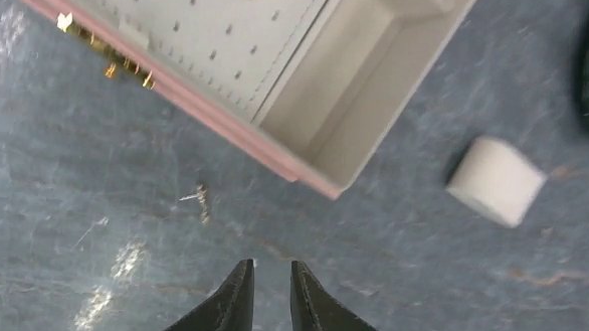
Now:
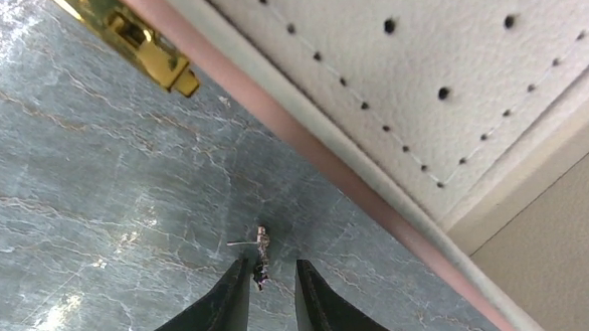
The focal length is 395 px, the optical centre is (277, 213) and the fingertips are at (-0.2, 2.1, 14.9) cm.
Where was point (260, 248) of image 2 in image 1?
[200, 199]
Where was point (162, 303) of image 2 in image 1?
[145, 246]
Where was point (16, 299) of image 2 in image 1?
[52, 252]
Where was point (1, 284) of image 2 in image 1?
[43, 242]
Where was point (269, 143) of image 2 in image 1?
[195, 134]
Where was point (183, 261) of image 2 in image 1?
[155, 214]
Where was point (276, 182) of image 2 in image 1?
[203, 157]
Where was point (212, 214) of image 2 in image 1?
[168, 181]
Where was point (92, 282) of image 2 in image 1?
[99, 235]
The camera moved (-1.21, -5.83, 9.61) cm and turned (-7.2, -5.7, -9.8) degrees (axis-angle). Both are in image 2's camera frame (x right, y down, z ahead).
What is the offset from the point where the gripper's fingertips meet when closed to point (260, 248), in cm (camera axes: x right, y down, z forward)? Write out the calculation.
In image 1: (200, 199)
Lens distortion: small
With the camera's turn undone = (200, 199) rotated by (7.2, 5.7, 9.8) degrees = (247, 140)
Parallax in y = 140 − 248 = -108 px
Pixels from centre = 140 − 213 = -73 px
Depth = (focal length × move down − pixels from centre × move ahead) / parallax = (395 × (-5.83) − (-73) × 9.61) / (-108) = (-2302.85 − (-701.53)) / (-108) = -1601.32 / (-108) = 14.8 cm
Right of the camera = (x − centre x) × depth / focal length = (260 − 277) × 14.8 / 395 = -0.6 cm
Down from the camera = (y − centre y) × depth / focal length = (248 − 213) × 14.8 / 395 = 1.3 cm
From the fingertips = (right, down, depth) − fingertips = (-0.6, 1.3, 14.8) − (-0.2, 2.1, 14.9) = (-0.4, -0.8, -0.1) cm
If I closed now, would that point be between the fingertips? maybe
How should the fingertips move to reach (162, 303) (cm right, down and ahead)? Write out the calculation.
In image 1: (145, 246)
Lens distortion: small
With the camera's turn undone = (145, 246) rotated by (7.2, 5.7, 9.8) degrees = (188, 177)
Parallax in y = 177 − 303 = -126 px
Pixels from centre = 177 − 213 = -36 px
Depth = (focal length × move down − pixels from centre × move ahead) / parallax = (395 × (-5.83) − (-36) × 9.61) / (-126) = (-2302.85 − (-345.96)) / (-126) = -1956.89 / (-126) = 15.5 cm
Right of the camera = (x − centre x) × depth / focal length = (162 − 277) × 15.5 / 395 = -4.5 cm
Down from the camera = (y − centre y) × depth / focal length = (303 − 213) × 15.5 / 395 = 3.5 cm
From the fingertips = (right, down, depth) − fingertips = (-4.5, 3.5, 15.5) − (-0.2, 2.1, 14.9) = (-4.3, 1.4, 0.6) cm
If I closed now, would that point be between the fingertips? maybe
